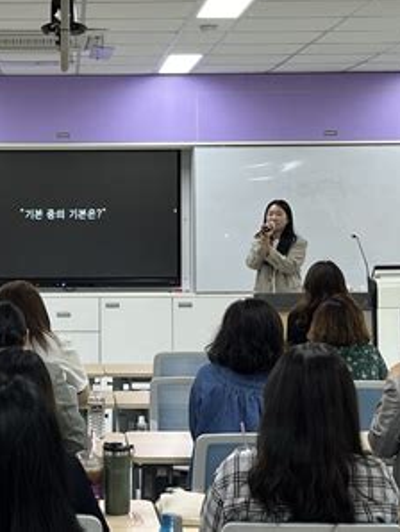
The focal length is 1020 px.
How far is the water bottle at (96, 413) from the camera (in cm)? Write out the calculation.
Opposite edges: (95, 391), (95, 440)
Physical size ≈ 21.5 cm
Size in the image = 440 − 391 = 49 px
Distance from the camera = focal length × physical size ÷ size in the image = 1020 × 21.5 ÷ 49 = 447.6 cm
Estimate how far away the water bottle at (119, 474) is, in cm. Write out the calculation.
Opposite edges: (117, 441), (117, 516)
Physical size ≈ 22.8 cm
Size in the image = 516 − 441 = 75 px
Distance from the camera = focal length × physical size ÷ size in the image = 1020 × 22.8 ÷ 75 = 310.1 cm
